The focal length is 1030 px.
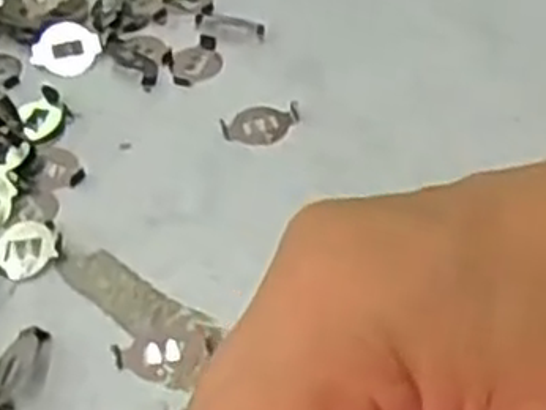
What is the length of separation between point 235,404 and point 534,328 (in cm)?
4.7

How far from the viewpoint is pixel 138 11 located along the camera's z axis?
0.340 metres

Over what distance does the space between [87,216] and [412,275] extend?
142 millimetres

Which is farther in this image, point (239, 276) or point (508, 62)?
point (508, 62)

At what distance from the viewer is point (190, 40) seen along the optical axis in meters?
0.329

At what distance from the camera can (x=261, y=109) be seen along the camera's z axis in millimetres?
307

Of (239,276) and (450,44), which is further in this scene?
(450,44)

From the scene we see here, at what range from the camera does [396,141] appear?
29.6 cm

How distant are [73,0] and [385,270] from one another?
21.7 centimetres

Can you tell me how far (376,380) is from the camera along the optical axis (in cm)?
15.5

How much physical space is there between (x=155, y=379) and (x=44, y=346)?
29 millimetres

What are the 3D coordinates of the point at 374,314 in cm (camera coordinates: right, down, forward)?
(1.5, 1.7, 15.4)

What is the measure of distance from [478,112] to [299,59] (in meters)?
0.060

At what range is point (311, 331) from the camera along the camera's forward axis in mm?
156

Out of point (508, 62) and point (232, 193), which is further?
point (508, 62)

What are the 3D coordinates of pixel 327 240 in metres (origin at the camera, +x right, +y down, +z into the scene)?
(0.009, 0.006, 0.168)

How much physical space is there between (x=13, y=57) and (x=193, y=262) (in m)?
0.104

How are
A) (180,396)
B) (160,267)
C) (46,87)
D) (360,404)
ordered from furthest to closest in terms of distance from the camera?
(46,87) > (160,267) > (180,396) > (360,404)

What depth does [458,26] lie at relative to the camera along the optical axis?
0.334 m

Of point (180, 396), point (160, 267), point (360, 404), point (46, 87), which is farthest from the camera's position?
point (46, 87)

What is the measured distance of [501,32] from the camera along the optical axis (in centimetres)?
33.3

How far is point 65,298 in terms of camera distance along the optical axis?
0.854 feet

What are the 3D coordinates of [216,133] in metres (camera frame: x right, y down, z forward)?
(-0.016, -0.021, 0.299)
